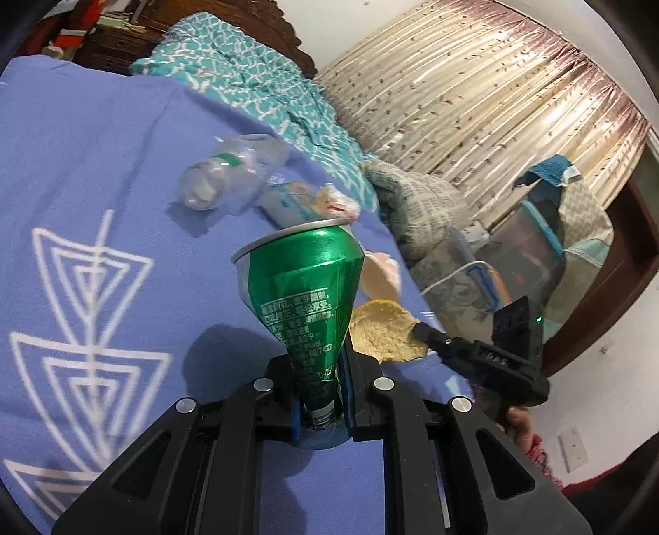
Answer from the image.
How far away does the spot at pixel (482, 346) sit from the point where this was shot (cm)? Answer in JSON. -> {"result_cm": 20.0}
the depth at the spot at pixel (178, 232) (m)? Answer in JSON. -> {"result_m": 0.168}
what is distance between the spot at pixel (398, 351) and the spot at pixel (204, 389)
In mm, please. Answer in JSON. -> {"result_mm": 197}
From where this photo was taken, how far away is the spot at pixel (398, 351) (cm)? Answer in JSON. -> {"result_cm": 25.1}
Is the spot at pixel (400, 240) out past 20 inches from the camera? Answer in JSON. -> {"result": true}
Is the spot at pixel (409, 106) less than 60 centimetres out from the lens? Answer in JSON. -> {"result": false}
